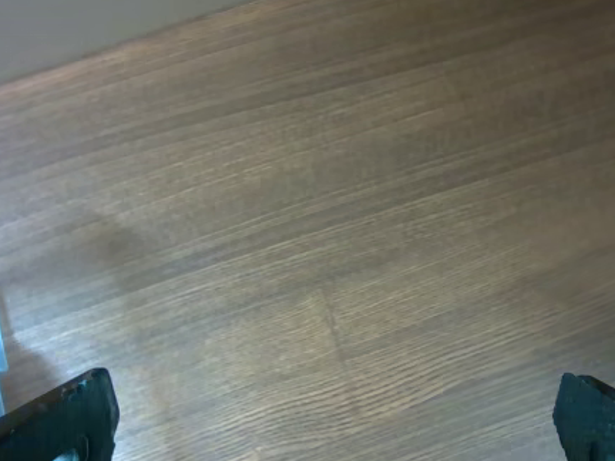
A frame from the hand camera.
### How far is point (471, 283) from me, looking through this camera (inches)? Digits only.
13.3

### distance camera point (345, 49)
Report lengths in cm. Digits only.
42.0

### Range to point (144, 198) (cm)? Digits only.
39.1

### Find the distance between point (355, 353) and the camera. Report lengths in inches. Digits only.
13.0

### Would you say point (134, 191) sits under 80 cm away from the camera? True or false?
True.

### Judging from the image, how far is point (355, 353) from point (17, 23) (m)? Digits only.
0.383

